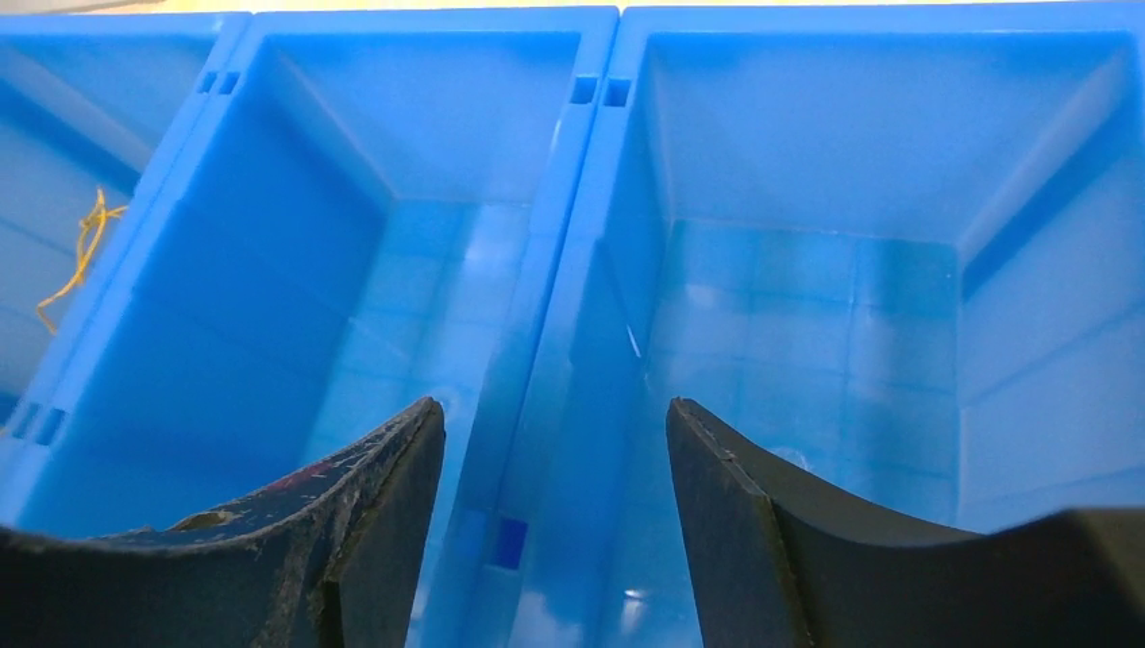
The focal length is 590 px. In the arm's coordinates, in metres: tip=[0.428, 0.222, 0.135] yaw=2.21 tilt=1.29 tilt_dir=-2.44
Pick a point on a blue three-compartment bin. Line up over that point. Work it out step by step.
Blue three-compartment bin: pixel (781, 215)
Where the gripper would land: (562, 413)
Error right in the picture ≈ 0.079 m
Error up in the picture ≈ 0.110 m
Picture right, in the arm's axes = (cos(yaw), sin(yaw)) = (cos(2.21), sin(2.21)) = (-0.597, 0.803)
Picture up, in the arm's axes = (-sin(yaw), cos(yaw)) = (-0.803, -0.597)
Move = error right × picture right + error up × picture up = 0.079 × (-0.597, 0.803) + 0.110 × (-0.803, -0.597) = (-0.135, -0.002) m
Target = tip + move = (0.428, 0.222) + (-0.135, -0.002) = (0.293, 0.220) m
Distance to move = √((-0.135)² + (-0.002)²) = 0.135 m
Lined up already (within 0.02 m)? 0.135 ≥ 0.02, so no
